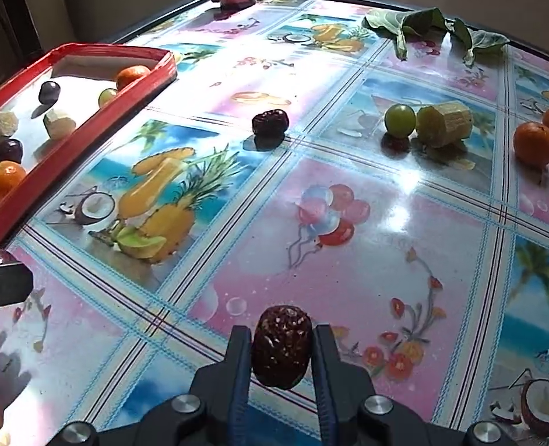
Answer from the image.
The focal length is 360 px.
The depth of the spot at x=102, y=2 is 141 cm.
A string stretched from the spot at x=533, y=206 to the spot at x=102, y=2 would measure 195 cm.
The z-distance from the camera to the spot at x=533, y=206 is 20 cm.
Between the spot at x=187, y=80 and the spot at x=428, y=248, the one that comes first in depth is the spot at x=428, y=248.
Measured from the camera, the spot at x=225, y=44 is 38 cm away.
